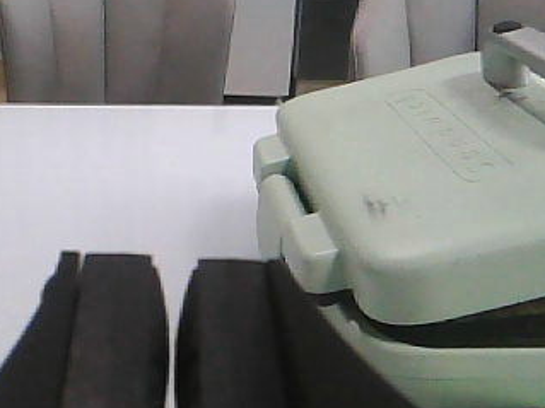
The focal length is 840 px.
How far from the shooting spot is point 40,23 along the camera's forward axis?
5.166 feet

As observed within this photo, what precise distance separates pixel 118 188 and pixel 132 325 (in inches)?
23.85

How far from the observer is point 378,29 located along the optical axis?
4.364 feet

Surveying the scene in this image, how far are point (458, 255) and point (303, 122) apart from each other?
19.2 cm

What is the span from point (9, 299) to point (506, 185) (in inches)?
11.80

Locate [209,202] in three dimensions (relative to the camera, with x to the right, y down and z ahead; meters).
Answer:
(-0.051, -0.001, 0.679)

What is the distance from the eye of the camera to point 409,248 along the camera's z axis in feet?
1.282

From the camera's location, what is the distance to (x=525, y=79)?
524 millimetres

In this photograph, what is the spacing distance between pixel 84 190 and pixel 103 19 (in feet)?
3.583

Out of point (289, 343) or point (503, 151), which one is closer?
point (289, 343)

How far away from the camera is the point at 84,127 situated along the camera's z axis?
82.2 centimetres

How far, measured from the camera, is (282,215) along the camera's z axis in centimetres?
47.7

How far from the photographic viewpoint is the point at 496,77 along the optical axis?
1.741 ft

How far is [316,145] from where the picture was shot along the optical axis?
1.685 ft

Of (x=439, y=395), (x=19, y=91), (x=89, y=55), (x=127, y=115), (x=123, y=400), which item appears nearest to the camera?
(x=123, y=400)

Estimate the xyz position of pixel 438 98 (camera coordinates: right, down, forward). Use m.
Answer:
(0.103, -0.067, 0.534)

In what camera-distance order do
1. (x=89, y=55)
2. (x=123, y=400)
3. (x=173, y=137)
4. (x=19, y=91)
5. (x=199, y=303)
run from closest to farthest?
(x=123, y=400)
(x=199, y=303)
(x=173, y=137)
(x=19, y=91)
(x=89, y=55)

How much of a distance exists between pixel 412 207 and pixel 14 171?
410 millimetres

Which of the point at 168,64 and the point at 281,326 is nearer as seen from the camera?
the point at 281,326

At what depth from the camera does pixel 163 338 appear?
9.8 cm

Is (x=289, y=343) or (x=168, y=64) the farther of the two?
(x=168, y=64)

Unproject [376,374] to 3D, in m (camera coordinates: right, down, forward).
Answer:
(0.010, 0.017, 0.088)

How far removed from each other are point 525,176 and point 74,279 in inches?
13.80
